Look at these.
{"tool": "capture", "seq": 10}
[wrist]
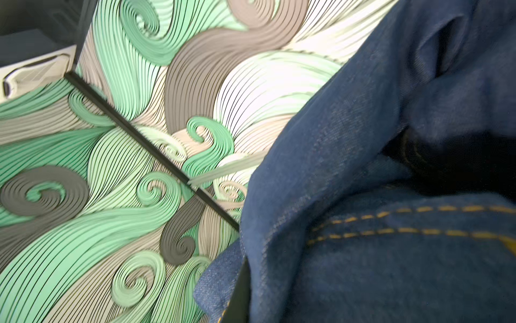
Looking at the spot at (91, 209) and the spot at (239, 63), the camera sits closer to the spot at (239, 63).
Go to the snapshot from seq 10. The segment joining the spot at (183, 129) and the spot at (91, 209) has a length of 39 cm.
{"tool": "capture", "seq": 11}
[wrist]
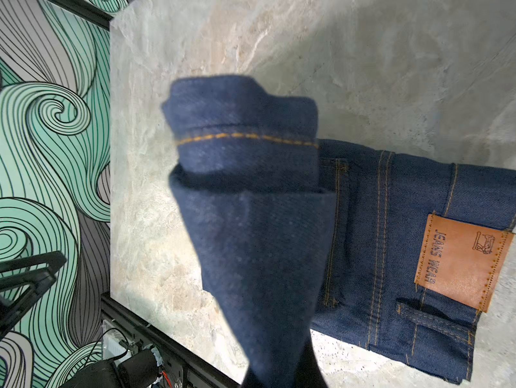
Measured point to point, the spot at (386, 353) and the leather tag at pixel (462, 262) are 10 cm apart.
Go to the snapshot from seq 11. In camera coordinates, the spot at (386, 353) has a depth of 19 cm.
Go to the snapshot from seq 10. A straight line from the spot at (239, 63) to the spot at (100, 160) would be 60 cm long.
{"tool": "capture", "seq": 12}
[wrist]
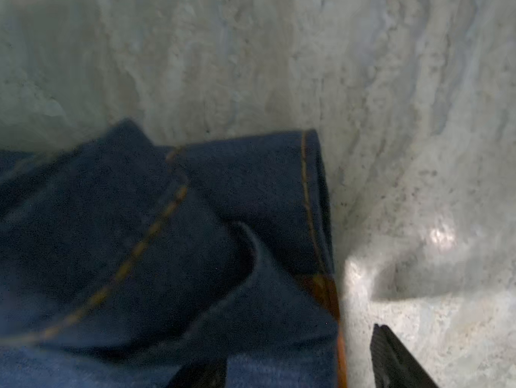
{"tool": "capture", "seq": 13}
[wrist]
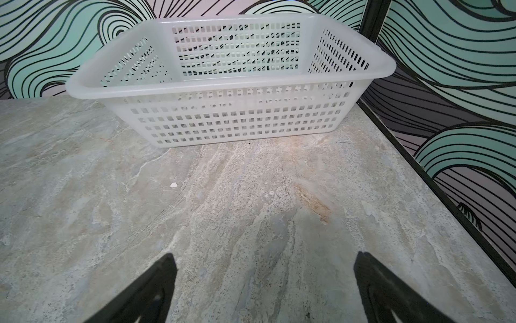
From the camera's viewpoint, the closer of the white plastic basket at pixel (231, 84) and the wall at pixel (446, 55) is the white plastic basket.
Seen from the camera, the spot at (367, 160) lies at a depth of 26 cm.
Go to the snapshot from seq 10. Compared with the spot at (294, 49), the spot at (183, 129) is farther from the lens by 27 cm.
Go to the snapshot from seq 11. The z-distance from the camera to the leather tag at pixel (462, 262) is 16 cm.
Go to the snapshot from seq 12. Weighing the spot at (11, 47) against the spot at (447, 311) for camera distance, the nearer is the spot at (447, 311).
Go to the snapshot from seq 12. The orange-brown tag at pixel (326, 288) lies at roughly 9 cm from the camera.
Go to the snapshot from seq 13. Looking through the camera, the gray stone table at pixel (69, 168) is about 24 cm away.
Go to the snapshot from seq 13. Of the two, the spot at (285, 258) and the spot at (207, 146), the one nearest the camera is the spot at (285, 258).
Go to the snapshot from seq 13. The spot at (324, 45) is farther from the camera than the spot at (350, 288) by 18 cm.
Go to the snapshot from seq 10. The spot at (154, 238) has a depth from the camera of 74 cm.
